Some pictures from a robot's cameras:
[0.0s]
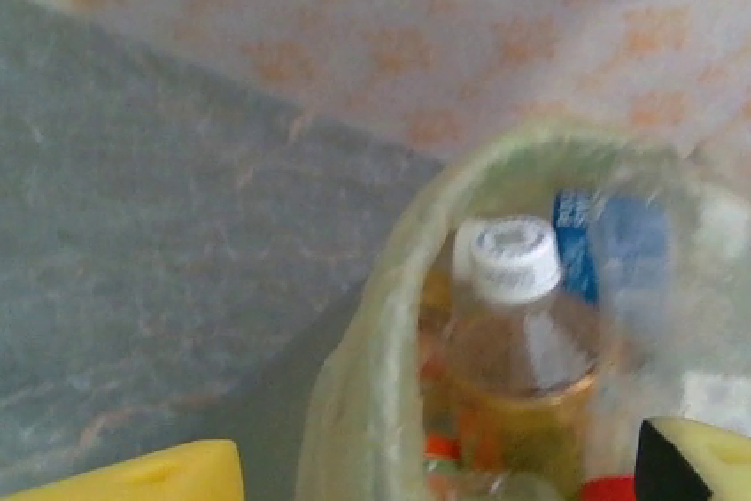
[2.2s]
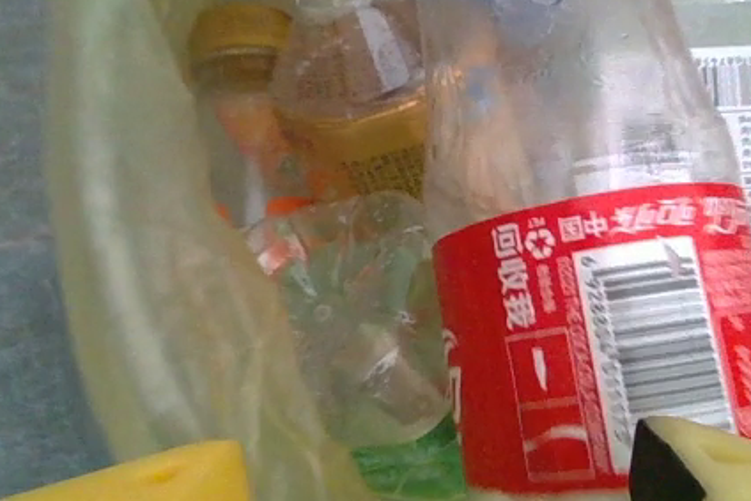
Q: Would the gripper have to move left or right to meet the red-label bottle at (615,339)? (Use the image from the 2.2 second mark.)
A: right
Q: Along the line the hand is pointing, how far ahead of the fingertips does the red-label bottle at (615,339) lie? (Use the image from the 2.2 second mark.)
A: 3.1 cm
